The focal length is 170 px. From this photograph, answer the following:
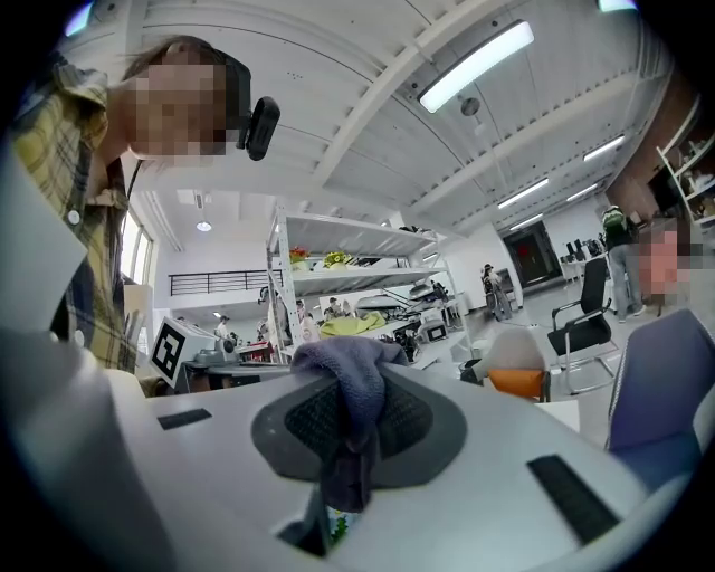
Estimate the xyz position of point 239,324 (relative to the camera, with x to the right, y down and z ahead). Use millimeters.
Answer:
(-5470, 1936, 6403)

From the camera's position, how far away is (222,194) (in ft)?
13.396

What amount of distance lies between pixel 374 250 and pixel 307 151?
1.403m

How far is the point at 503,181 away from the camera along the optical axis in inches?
91.07

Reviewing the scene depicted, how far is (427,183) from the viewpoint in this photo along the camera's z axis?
8.278ft

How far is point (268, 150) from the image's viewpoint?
1.380m

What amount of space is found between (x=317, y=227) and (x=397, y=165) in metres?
1.668

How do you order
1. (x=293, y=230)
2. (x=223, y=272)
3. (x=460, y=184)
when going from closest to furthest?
(x=293, y=230), (x=460, y=184), (x=223, y=272)

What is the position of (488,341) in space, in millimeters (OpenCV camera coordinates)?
(1589, 763, 1777)

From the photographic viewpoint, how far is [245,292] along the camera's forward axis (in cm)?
593.1

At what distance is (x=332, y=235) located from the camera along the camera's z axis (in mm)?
1409

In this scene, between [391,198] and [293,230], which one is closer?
[293,230]

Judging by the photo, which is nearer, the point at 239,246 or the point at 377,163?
the point at 377,163

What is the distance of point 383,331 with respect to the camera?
3.720 feet

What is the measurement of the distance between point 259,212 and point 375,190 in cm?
512.4

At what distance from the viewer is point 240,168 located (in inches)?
53.13

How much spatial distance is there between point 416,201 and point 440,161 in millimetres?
972

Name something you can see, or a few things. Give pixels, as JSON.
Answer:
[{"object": "cloth", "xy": [352, 371]}]
